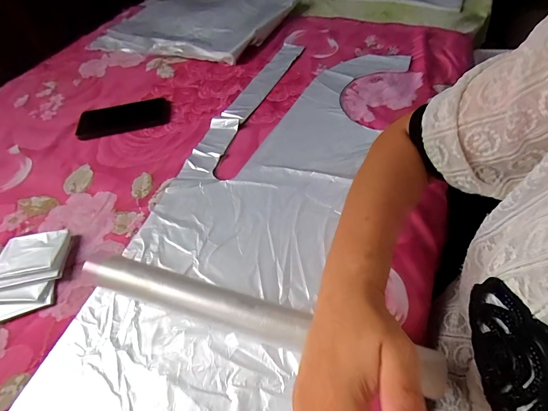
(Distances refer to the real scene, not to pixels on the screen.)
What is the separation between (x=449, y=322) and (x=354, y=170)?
227 millimetres

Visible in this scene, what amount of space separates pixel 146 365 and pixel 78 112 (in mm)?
507

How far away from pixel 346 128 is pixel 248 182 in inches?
7.60

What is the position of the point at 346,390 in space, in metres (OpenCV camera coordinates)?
(0.038, 0.096, 0.154)

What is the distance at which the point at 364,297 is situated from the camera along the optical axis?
19.5cm

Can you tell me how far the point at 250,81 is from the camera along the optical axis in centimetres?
62.9

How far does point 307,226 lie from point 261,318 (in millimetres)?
141

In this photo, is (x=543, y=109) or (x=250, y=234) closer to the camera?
(x=543, y=109)

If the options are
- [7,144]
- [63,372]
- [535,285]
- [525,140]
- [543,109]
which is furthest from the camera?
[7,144]

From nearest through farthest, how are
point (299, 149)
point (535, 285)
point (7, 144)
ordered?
point (535, 285) → point (299, 149) → point (7, 144)

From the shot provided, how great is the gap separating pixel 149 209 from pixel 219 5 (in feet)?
2.254

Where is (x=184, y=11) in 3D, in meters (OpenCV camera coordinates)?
(-0.233, -0.508, 0.817)

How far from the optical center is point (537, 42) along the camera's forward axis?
0.685 feet

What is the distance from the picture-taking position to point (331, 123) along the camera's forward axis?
0.515 metres

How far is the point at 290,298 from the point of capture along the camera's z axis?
1.104 ft

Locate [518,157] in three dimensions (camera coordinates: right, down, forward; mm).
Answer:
(196, -38, 237)

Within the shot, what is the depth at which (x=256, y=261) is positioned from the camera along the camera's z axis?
0.368 metres

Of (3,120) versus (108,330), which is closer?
(108,330)

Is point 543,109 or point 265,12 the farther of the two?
point 265,12

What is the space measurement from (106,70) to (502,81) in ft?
2.459

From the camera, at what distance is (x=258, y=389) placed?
0.284 metres

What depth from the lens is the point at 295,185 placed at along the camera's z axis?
434 millimetres

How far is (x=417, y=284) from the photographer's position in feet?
1.084
